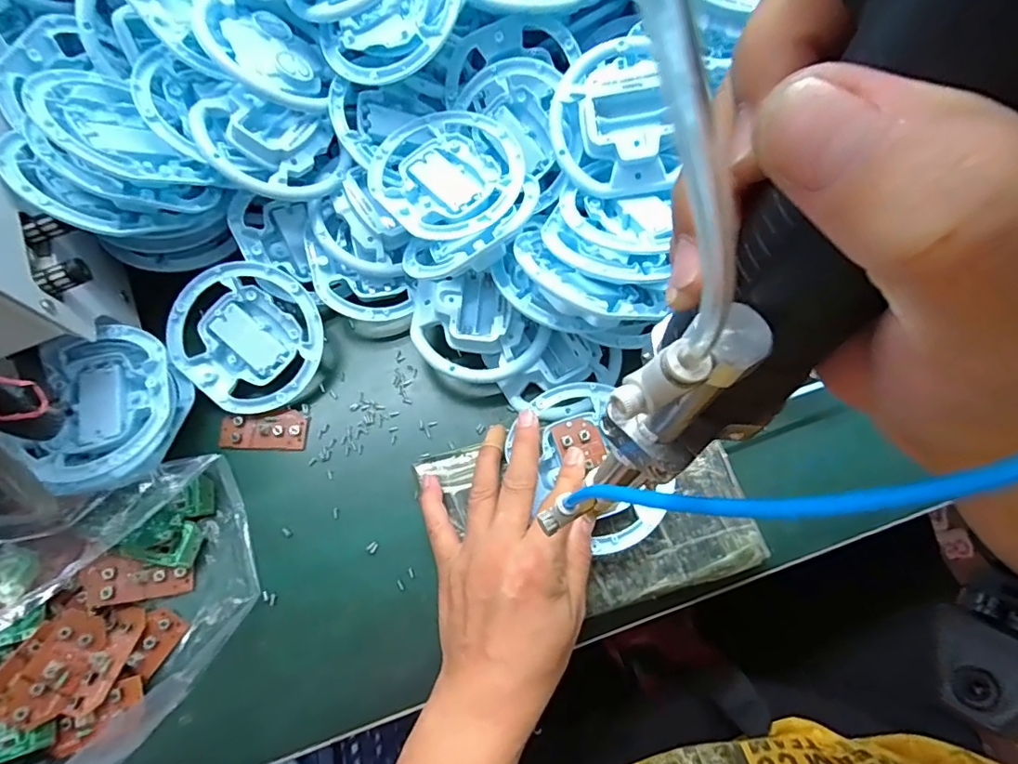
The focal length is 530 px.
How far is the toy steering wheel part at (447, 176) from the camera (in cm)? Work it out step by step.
Opposite edges: (367, 176), (527, 176)
True span ≈ 11.2 cm
Span in pixels = 527 - 367 = 160 px
Distance from the camera = focal length * true span / span in pixels = 530 * 11.2 / 160 = 37.1 cm
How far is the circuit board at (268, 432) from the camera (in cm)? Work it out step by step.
Opposite edges: (220, 429), (308, 429)
True span ≈ 6.3 cm
Span in pixels = 308 - 220 = 88 px
Distance from the camera = focal length * true span / span in pixels = 530 * 6.3 / 88 = 37.9 cm
